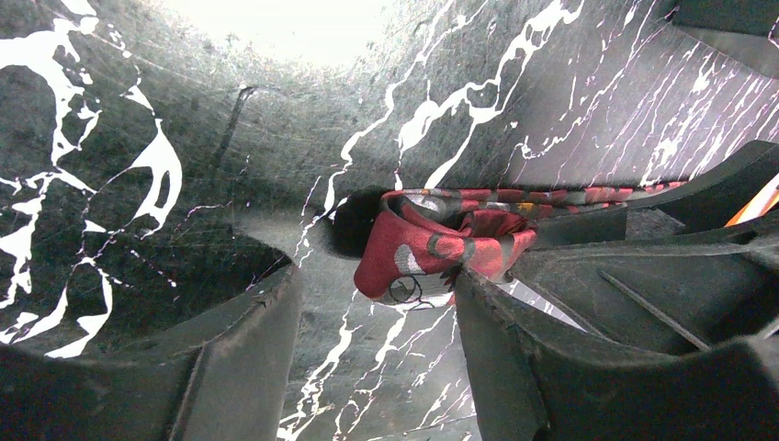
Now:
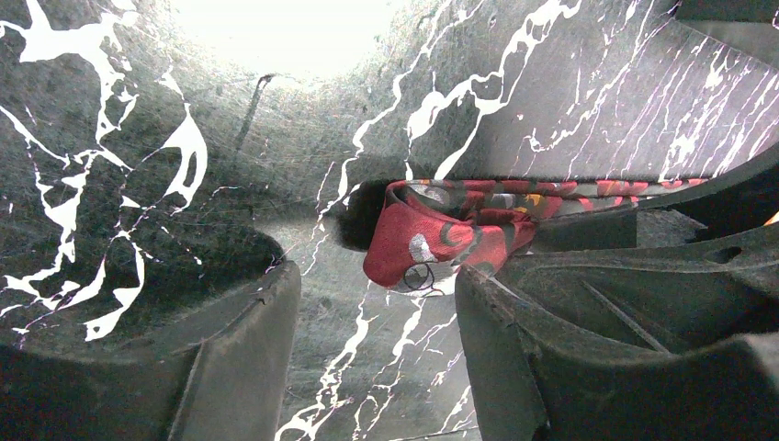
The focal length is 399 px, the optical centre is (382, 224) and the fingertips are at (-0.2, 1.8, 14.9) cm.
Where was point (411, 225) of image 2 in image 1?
[402, 237]
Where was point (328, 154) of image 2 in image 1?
[314, 169]
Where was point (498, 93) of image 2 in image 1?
[493, 101]
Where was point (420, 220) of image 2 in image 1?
[411, 232]
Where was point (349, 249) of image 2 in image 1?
[334, 263]
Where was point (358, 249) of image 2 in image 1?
[343, 263]
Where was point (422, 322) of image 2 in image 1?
[405, 328]
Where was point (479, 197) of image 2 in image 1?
[474, 206]
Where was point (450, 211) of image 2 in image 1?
[445, 221]
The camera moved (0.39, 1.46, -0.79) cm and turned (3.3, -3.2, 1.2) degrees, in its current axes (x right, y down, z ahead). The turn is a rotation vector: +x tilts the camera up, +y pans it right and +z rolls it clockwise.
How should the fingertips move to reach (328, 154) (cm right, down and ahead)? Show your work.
Same point in image 1: (314, 169)
Lens distortion: small
Corrected for the turn = (314, 169) rotated by (-3.3, 3.2, -1.2) degrees = (336, 194)
Parallax in y = 194 - 154 = 40 px
Pixels from centre = 194 - 224 = -30 px
Depth = (focal length × move down - pixels from centre × move ahead) / parallax = (399 × 1.46 - (-30) × (-0.79)) / 40 = (582.54 - 23.7) / 40 = 558.84 / 40 = 14.0 cm
Right of the camera = (x - centre x) × depth / focal length = (328 - 382) × 14.0 / 399 = -1.9 cm
Down from the camera = (y - centre y) × depth / focal length = (154 - 224) × 14.0 / 399 = -2.5 cm
Offset = (right, down, depth) - fingertips = (-1.9, -2.5, 14.0) - (-0.2, 1.8, 14.9) = (-1.7, -4.3, -0.9) cm
If I closed now, would that point be between the fingertips? no
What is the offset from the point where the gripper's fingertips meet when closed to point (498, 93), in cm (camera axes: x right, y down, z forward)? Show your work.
Same point in image 1: (493, 101)
Lens distortion: small
Corrected for the turn = (493, 101) rotated by (-3.3, 3.2, -1.2) degrees = (513, 121)
Parallax in y = 121 - 93 = 28 px
Pixels from centre = 121 - 224 = -103 px
Depth = (focal length × move down - pixels from centre × move ahead) / parallax = (399 × 1.46 - (-103) × (-0.79)) / 28 = (582.54 - 81.37) / 28 = 501.17 / 28 = 17.9 cm
Right of the camera = (x - centre x) × depth / focal length = (498 - 382) × 17.9 / 399 = 5.2 cm
Down from the camera = (y - centre y) × depth / focal length = (93 - 224) × 17.9 / 399 = -5.9 cm
Offset = (right, down, depth) - fingertips = (5.2, -5.9, 17.9) - (-0.2, 1.8, 14.9) = (5.4, -7.7, 3.0) cm
If I closed now, would that point be between the fingertips? no
